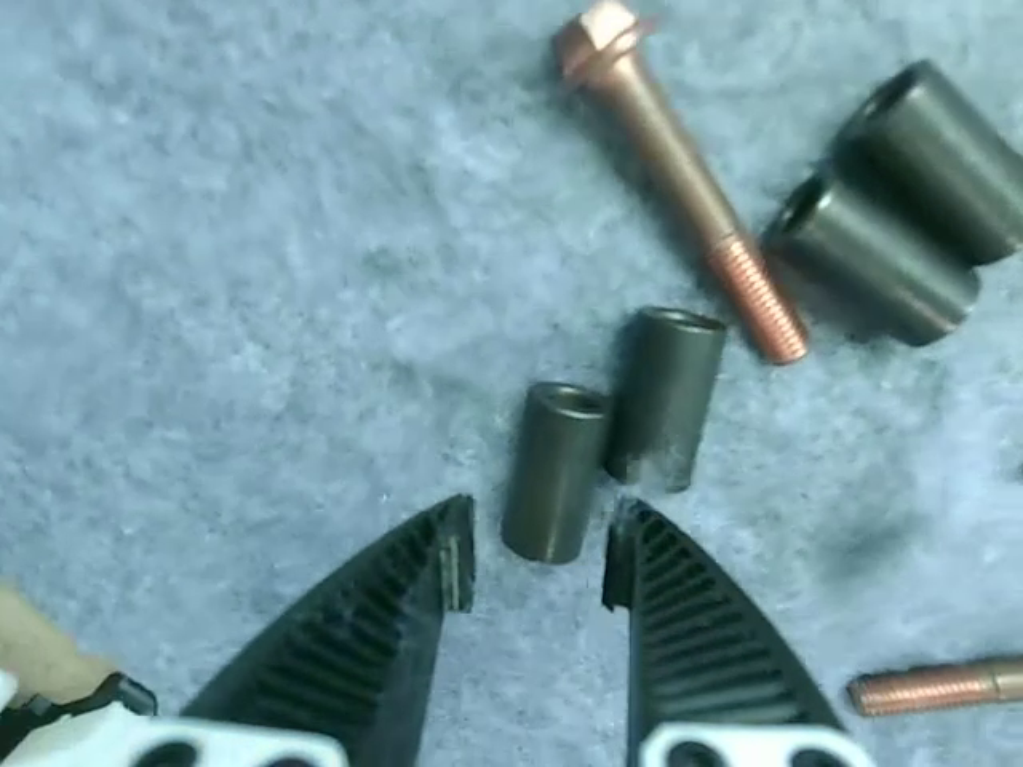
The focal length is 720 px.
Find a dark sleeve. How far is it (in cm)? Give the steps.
Position in the image: (553, 472)
Edge pixels: (536, 560), (572, 386)
Size in pixels = sqrt((572 - 536)^2 + (560 - 386)^2) = 178 px
Actual size ≈ 3.6 cm
Distance from the camera = focal length * actual size / size in pixels = 720 * 3.6 / 178 = 14.6 cm
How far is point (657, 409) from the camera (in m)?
0.137
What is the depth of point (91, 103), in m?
0.138
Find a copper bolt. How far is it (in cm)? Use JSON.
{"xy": [678, 198], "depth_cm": 13.2}
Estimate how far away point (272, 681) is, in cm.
8.4
